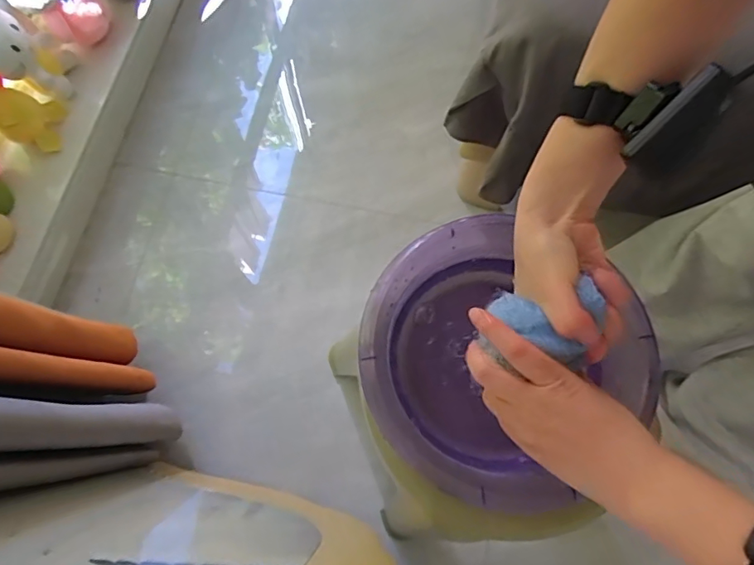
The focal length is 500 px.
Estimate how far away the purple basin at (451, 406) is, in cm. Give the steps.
Endpoints: (395, 258), (650, 426)
Actual size ~ 28.1 cm
Apparent size = sqrt((650 - 395)**2 + (426 - 258)**2) = 305 px
Depth = focal length * actual size / apparent size = 500 * 28.1 / 305 = 46.1 cm
